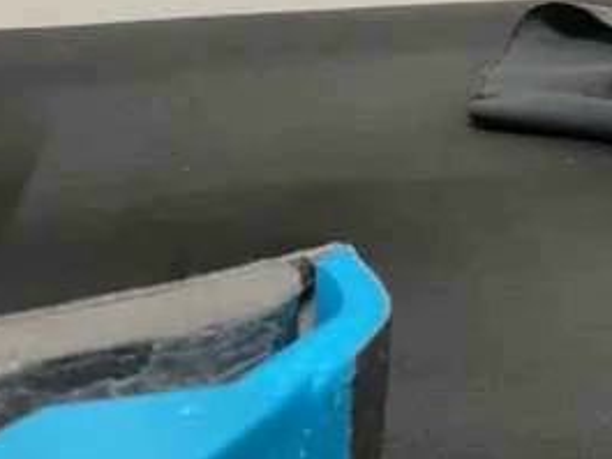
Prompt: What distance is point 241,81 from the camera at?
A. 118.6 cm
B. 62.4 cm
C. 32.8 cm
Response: B

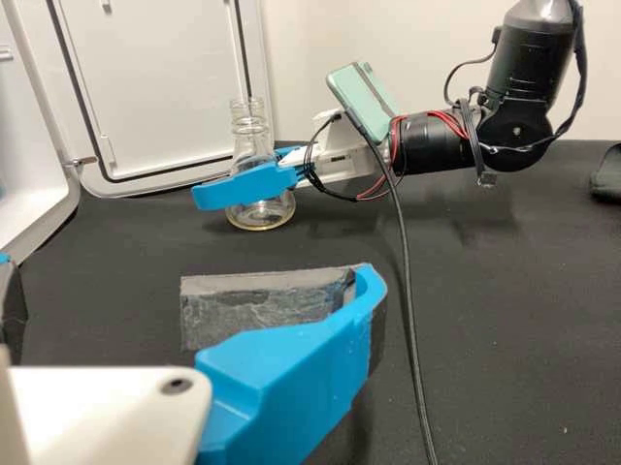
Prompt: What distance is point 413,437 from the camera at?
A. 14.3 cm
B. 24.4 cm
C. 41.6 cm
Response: B

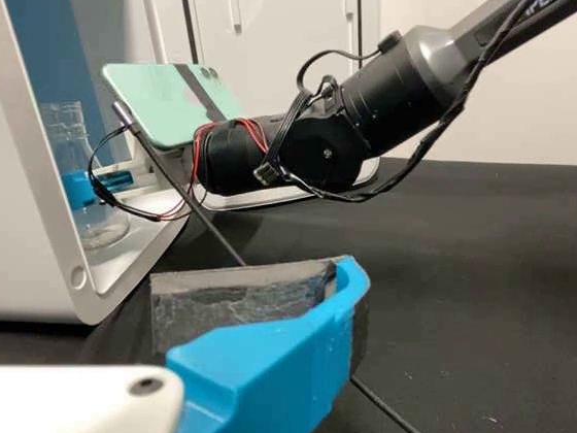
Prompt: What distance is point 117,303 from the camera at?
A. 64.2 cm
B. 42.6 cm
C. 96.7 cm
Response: B

